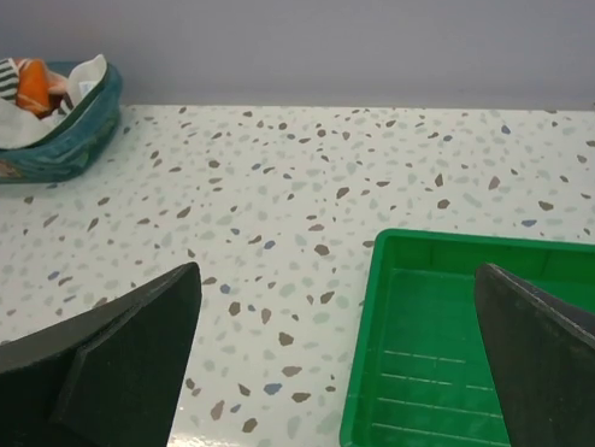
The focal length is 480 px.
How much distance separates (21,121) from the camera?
0.758m

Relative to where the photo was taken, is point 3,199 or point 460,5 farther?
point 3,199

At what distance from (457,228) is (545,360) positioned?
1.704 ft

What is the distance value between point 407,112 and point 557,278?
0.367 metres

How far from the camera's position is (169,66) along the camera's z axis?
34.14 inches

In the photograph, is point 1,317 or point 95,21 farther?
point 95,21

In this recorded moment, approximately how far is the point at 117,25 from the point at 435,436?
79.4 centimetres

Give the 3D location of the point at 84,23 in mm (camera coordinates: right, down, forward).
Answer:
(-365, -345, 842)

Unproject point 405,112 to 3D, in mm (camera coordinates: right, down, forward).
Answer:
(176, -180, 758)

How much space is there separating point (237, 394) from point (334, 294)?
154 millimetres

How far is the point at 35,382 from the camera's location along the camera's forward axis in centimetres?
7.3

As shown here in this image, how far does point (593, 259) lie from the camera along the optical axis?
1.548 ft

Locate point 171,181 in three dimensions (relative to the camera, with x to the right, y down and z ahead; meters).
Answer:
(-0.192, -0.065, 0.747)

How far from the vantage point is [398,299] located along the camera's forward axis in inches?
21.27

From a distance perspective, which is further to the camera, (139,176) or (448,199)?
(139,176)

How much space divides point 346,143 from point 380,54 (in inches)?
6.23

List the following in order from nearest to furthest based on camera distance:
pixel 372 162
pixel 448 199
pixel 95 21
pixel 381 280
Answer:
1. pixel 381 280
2. pixel 448 199
3. pixel 372 162
4. pixel 95 21

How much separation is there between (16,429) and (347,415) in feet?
1.234

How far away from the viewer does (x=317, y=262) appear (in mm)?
599

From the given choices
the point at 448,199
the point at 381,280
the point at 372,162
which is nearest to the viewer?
the point at 381,280

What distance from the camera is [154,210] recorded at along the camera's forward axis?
2.335ft

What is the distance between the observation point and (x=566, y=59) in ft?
2.213

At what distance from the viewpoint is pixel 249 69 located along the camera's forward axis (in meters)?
0.829
